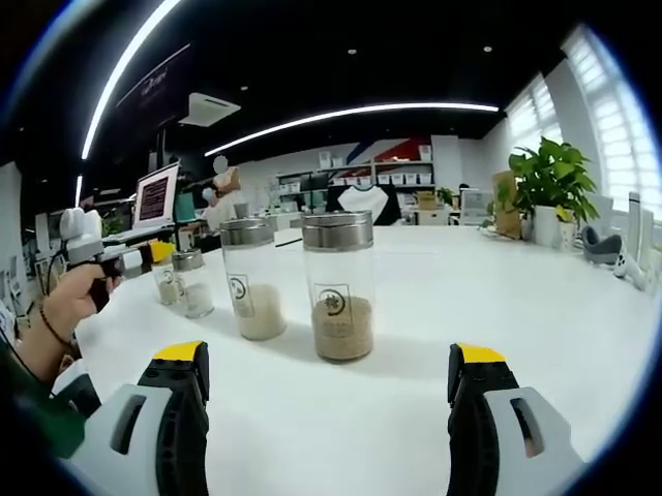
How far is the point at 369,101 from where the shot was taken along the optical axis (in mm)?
3077

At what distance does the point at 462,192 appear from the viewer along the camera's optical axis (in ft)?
6.47

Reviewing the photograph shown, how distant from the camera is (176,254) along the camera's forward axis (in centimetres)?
23.0

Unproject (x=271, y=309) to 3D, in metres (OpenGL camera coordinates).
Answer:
(-0.056, -0.060, -0.202)

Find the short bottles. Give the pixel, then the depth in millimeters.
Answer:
(191,281), 233 millimeters

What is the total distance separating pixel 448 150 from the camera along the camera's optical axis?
4.05m

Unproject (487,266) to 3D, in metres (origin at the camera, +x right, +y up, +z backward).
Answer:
(0.318, -0.036, -0.352)

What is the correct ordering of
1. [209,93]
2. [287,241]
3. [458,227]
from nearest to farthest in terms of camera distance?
[287,241]
[458,227]
[209,93]

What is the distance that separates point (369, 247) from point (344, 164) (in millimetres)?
5143

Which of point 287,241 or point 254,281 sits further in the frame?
point 287,241

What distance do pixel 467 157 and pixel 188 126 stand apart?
18.435 ft

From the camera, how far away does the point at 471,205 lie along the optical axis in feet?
6.49

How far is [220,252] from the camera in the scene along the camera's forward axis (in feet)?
2.27

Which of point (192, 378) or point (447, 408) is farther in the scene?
point (447, 408)

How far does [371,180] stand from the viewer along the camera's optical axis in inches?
187.76

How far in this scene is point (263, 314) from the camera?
19.7 centimetres

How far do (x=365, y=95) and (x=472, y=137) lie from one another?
2.84 meters

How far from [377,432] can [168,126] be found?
929mm
